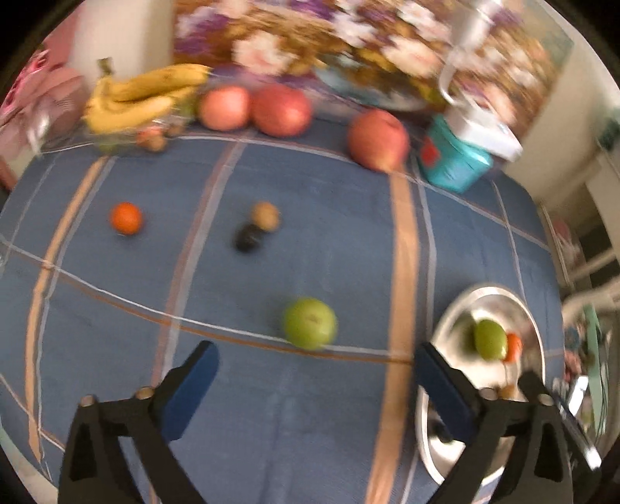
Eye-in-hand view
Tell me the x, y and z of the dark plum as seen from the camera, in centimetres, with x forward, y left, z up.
20.2, 5.6, 3.0
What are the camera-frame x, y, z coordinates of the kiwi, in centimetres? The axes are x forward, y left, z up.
20.9, 4.4, 5.2
